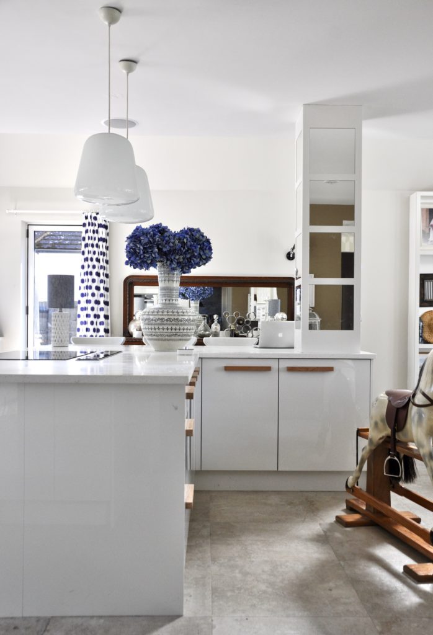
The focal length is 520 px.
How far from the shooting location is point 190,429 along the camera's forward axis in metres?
2.06

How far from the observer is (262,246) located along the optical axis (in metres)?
5.90

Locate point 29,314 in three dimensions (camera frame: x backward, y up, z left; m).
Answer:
(-6.05, 0.04, 2.17)

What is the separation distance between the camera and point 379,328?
589 cm

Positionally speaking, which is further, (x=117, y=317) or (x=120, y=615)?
(x=117, y=317)

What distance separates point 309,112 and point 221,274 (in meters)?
2.54

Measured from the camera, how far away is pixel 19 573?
1.87m

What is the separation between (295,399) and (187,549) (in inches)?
47.8

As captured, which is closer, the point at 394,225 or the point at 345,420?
the point at 345,420

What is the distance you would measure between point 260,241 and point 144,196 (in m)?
2.93

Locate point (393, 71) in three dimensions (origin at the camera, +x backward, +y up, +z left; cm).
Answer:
(-310, 146, -105)

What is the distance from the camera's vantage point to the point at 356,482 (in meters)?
2.94

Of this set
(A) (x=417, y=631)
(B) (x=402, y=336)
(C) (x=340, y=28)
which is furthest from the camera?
(B) (x=402, y=336)

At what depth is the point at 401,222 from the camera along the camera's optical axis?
19.4ft

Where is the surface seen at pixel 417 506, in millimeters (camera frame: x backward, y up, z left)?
(-3084, -1118, -1188)

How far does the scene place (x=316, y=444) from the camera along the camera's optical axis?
11.0 ft

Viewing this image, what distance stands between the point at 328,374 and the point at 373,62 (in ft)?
6.15

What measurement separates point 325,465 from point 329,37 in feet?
8.16

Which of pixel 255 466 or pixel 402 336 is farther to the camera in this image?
pixel 402 336

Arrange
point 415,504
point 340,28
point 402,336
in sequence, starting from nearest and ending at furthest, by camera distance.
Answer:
point 340,28 → point 415,504 → point 402,336

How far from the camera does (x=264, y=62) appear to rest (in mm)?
2973

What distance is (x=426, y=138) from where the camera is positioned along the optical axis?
13.9 feet

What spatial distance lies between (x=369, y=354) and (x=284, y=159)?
2.89 meters
